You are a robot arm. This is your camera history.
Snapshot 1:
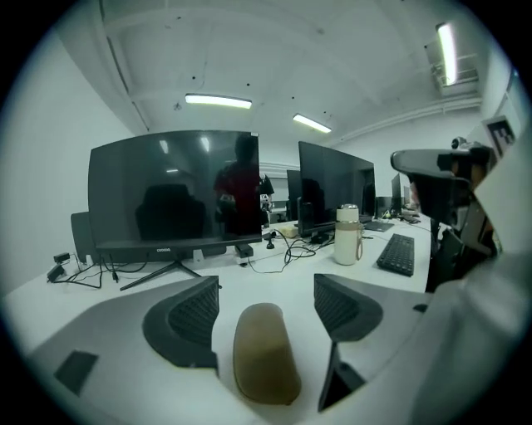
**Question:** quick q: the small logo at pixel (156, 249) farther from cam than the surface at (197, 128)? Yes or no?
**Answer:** no

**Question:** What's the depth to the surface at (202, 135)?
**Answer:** roughly 30.9 centimetres

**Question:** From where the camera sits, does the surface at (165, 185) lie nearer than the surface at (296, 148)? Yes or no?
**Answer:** yes

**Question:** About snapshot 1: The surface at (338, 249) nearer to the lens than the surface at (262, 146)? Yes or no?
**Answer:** yes

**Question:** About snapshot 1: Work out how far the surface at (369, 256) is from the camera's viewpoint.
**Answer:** roughly 41.9 centimetres

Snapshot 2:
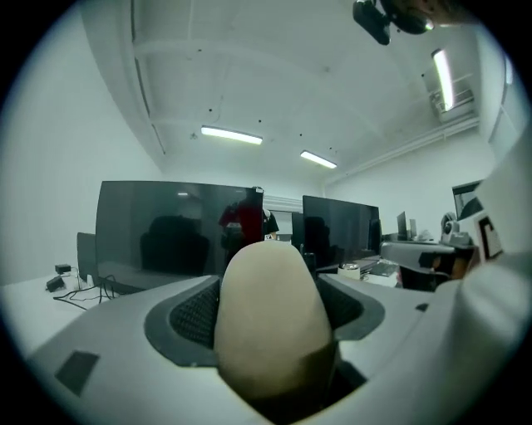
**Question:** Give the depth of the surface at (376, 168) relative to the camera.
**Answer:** roughly 276.0 centimetres

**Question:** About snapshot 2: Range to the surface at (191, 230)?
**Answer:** roughly 33.3 centimetres

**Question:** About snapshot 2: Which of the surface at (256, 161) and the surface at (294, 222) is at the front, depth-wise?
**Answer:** the surface at (294, 222)

